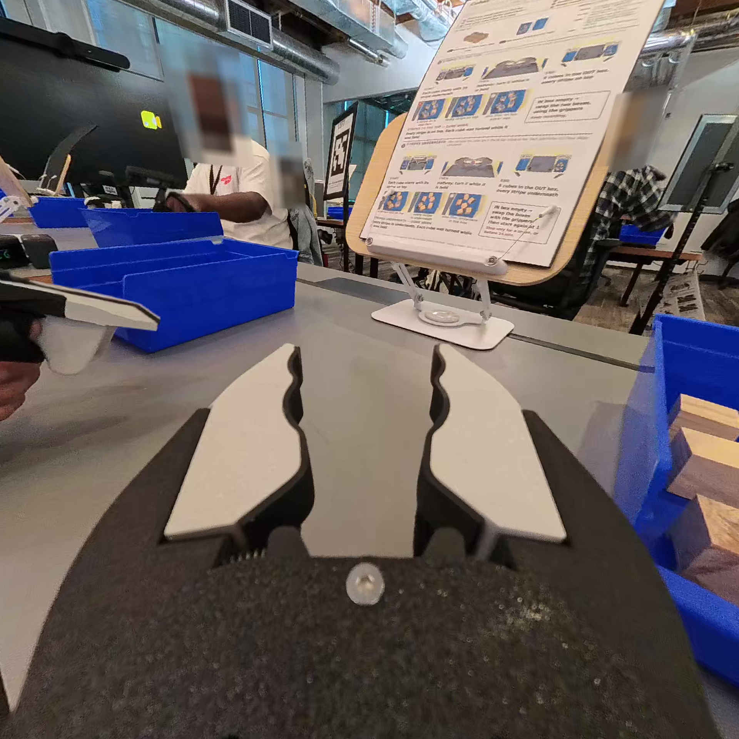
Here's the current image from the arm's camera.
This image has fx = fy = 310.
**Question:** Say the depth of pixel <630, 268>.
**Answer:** About 4924 millimetres.

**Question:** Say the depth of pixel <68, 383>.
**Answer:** About 334 millimetres.

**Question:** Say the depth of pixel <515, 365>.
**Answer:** About 425 millimetres.

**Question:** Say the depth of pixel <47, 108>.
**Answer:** About 2636 millimetres.

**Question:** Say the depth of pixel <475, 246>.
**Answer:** About 405 millimetres.

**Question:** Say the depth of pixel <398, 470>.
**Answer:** About 250 millimetres.

